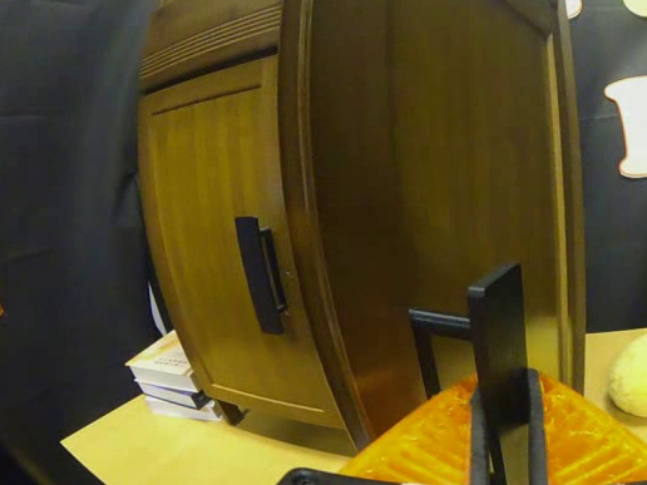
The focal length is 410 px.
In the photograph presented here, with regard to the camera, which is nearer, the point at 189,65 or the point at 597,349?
the point at 189,65

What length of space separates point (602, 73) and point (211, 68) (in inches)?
40.87

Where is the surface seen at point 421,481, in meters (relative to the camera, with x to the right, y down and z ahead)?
(0.015, 0.064, 0.079)

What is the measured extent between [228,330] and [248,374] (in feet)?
0.260

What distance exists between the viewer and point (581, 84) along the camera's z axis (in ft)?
2.876

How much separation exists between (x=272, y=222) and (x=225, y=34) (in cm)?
26.7

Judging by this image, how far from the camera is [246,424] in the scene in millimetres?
706

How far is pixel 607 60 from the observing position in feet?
2.714

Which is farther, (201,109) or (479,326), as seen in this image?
(201,109)

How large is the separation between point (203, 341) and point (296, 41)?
554mm

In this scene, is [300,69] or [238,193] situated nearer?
[300,69]

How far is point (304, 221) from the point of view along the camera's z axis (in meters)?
0.136

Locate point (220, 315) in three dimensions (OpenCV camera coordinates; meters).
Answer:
(-0.151, 0.110, 0.546)

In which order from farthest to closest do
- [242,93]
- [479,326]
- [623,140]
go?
[623,140] → [242,93] → [479,326]

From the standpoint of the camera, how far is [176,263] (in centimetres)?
56.3

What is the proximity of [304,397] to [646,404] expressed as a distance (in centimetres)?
50.6

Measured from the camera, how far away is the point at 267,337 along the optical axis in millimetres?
512

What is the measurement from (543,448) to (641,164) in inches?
45.58

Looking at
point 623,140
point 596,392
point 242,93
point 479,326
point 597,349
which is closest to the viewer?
point 479,326

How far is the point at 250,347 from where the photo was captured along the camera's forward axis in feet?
1.761

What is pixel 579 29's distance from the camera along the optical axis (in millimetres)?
844

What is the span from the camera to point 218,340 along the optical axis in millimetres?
567

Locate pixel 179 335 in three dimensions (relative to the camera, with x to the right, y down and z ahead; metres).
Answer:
(-0.247, 0.164, 0.615)
